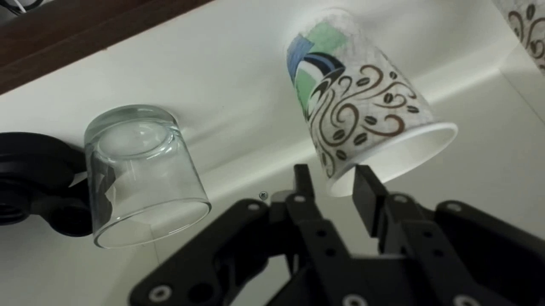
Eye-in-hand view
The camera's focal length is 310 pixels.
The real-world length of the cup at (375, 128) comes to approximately 13 cm.
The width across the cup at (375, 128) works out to 7 cm.
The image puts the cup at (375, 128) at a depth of 17 cm.
